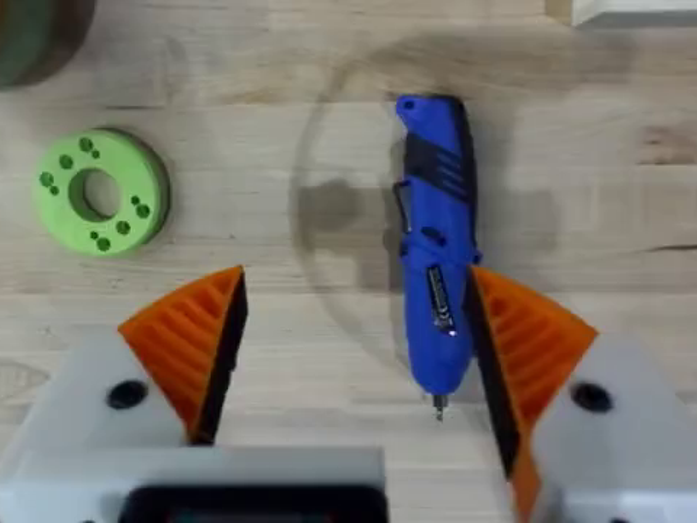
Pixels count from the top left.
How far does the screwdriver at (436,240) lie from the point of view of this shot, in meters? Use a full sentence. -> The screwdriver at (436,240) sits 0.34 m from the camera.
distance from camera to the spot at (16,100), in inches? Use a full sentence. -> From where the picture was taken, the spot at (16,100) is about 15 in away.
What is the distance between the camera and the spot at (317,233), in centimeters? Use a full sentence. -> Relative to the camera, the spot at (317,233) sits at a depth of 39 cm.
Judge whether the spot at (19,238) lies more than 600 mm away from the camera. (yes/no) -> no
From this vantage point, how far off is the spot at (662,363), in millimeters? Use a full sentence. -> The spot at (662,363) is at a depth of 397 mm.
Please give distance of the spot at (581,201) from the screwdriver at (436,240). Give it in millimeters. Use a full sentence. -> The direct distance between the spot at (581,201) and the screwdriver at (436,240) works out to 114 mm.
